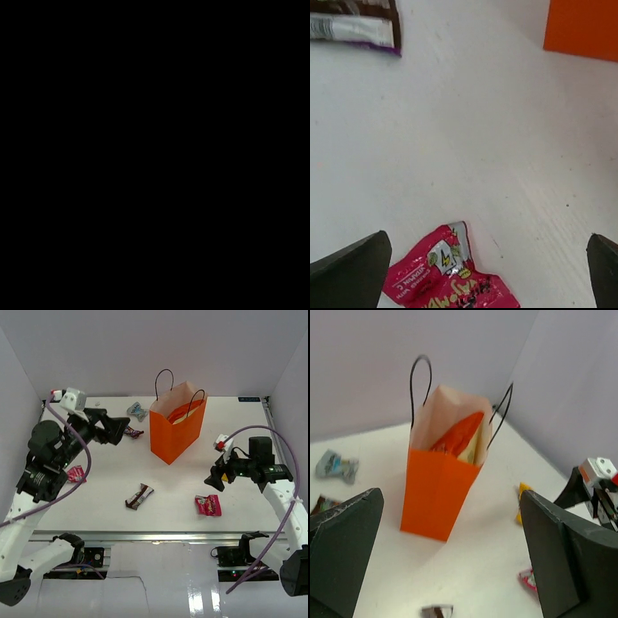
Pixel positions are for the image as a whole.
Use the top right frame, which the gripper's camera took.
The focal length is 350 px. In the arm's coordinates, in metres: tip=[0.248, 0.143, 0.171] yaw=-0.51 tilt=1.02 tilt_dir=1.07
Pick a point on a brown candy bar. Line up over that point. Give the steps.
Brown candy bar: at (338, 19)
Going straight down, the gripper lands at: (497, 246)
Gap right in the image ≈ -0.141 m
Gap up in the image ≈ 0.195 m
Image right, in the arm's axes = (cos(yaw), sin(yaw)) = (cos(-0.51), sin(-0.51)) = (0.873, -0.488)
Image up, in the arm's axes = (-sin(yaw), cos(yaw)) = (0.488, 0.873)
Move = gap right * image right + gap up * image up = -0.141 * (0.873, -0.488) + 0.195 * (0.488, 0.873) = (-0.028, 0.239) m
New position = tip + move = (0.248, 0.143) + (-0.028, 0.239) = (0.220, 0.382) m
Length of the move = sqrt((-0.028)^2 + 0.239^2) = 0.241 m
Lined up already (within 0.02 m)? 0.241 >= 0.02, so no
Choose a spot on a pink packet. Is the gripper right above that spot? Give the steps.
Pink packet: at (451, 294)
Going straight down, the gripper lands at: (497, 246)
Gap right in the image ≈ -0.037 m
Gap up in the image ≈ -0.040 m
Image right, in the arm's axes = (cos(yaw), sin(yaw)) = (cos(-0.51), sin(-0.51)) = (0.873, -0.488)
Image up, in the arm's axes = (-sin(yaw), cos(yaw)) = (0.488, 0.873)
Move = gap right * image right + gap up * image up = -0.037 * (0.873, -0.488) + (-0.040) * (0.488, 0.873) = (-0.052, -0.017) m
New position = tip + move = (0.248, 0.143) + (-0.052, -0.017) = (0.196, 0.126) m
Length of the move = sqrt((-0.052)^2 + (-0.017)^2) = 0.055 m
Lined up (within 0.02 m)? 0.055 >= 0.02, so no
